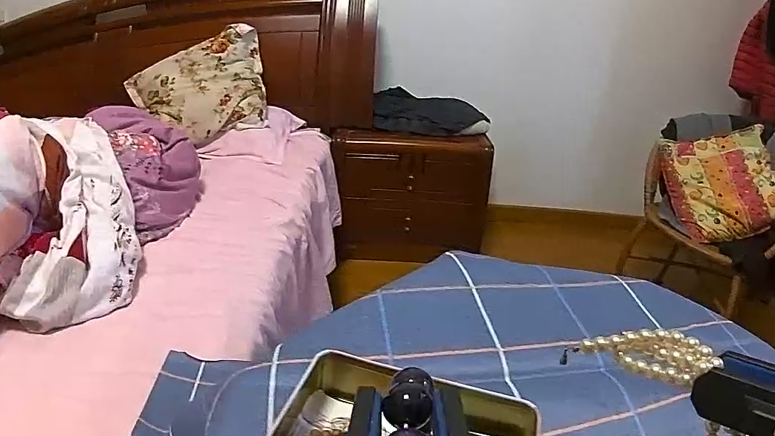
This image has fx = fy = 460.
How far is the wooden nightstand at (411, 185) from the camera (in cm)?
162.3
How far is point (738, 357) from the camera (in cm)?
13.8
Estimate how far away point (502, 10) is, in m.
1.55
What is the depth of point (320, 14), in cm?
136.3
